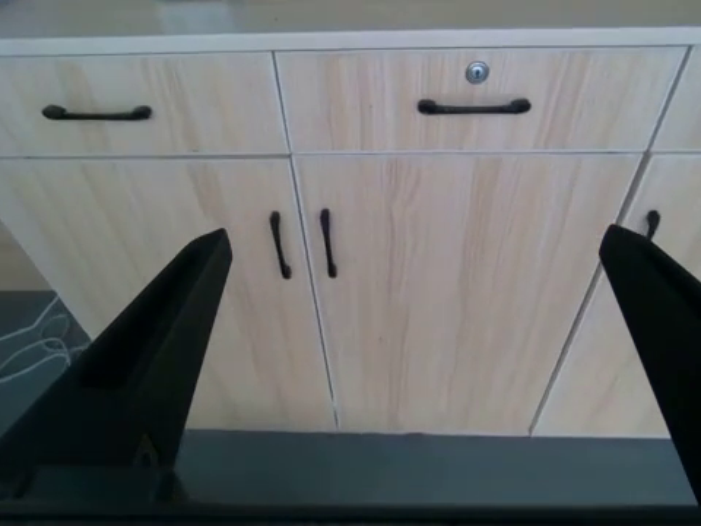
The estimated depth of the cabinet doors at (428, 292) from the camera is 0.778 metres.
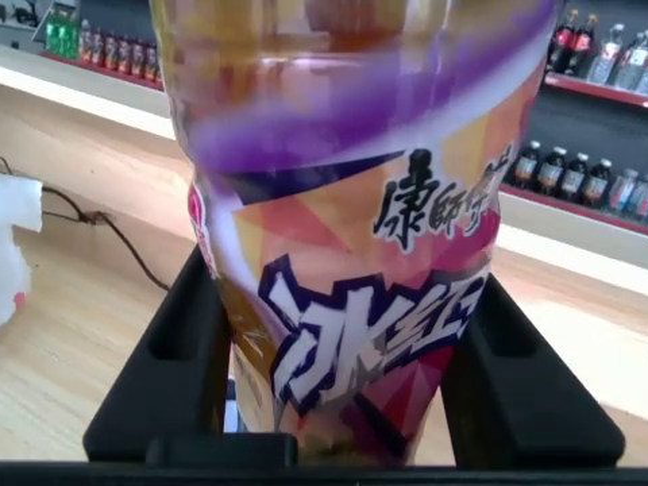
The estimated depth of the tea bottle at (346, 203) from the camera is 0.061 metres.
